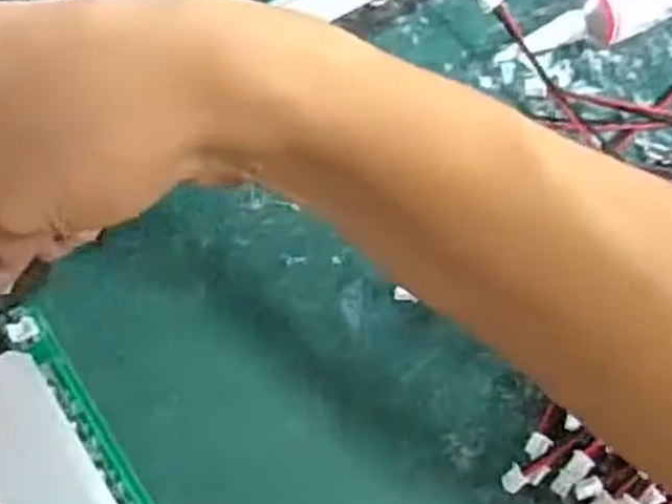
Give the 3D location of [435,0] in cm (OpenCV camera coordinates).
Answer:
(3.8, -9.6, 31.8)

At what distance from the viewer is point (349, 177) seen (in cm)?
18.8

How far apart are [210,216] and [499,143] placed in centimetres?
14.0

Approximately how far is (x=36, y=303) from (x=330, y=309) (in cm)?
10.3

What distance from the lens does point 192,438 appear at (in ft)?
0.94

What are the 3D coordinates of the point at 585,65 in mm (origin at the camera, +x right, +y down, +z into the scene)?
(98, -73, 321)

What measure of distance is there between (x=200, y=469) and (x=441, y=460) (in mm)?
87

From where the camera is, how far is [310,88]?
179mm

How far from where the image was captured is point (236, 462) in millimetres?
285

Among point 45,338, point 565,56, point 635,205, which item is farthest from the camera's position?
point 565,56

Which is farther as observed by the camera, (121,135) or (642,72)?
(642,72)

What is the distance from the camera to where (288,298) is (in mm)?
294

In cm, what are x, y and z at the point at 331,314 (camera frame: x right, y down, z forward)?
(-0.2, 2.3, 29.4)

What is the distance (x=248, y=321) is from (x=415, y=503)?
0.292 feet

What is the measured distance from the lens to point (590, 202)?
17.6cm

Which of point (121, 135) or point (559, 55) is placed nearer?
point (121, 135)

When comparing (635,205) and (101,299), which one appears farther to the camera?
(101,299)

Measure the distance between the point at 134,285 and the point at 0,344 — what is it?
49mm

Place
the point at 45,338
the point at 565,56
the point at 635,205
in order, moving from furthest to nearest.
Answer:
the point at 565,56, the point at 45,338, the point at 635,205

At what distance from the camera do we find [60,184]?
7.72 inches

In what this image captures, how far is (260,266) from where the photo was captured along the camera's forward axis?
294mm

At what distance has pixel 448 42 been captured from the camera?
0.32 meters

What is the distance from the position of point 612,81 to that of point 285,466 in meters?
0.20
